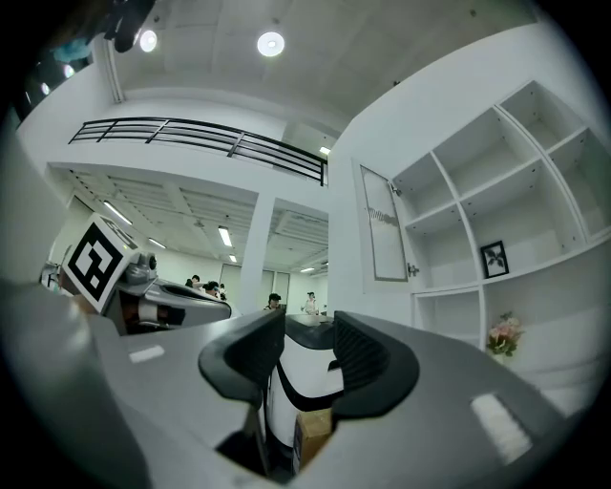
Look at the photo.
Along the viewing direction, how far away is the surface at x=348, y=292?
a. 127 centimetres
b. 89 centimetres
c. 63 centimetres
d. 180 centimetres
Answer: a
Based on this photo, what's the distance between the surface at x=334, y=223 and the surface at x=200, y=230?
a. 235 centimetres
b. 342 centimetres
c. 162 centimetres
d. 111 centimetres
Answer: b
Tell me how far it is between the surface at x=250, y=207 and the surface at x=348, y=292.
a. 205 centimetres
b. 347 centimetres
c. 590 centimetres
Answer: a
From the surface at x=203, y=275, how far is the surface at x=259, y=270?
a. 1015 centimetres
b. 575 centimetres
Answer: b
whether the surface at x=250, y=207 is farther from the viewer than the surface at x=203, y=275
a. No
b. Yes
Answer: a
